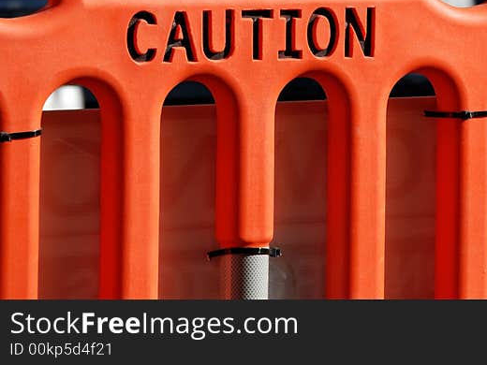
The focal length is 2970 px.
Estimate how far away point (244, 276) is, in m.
5.82
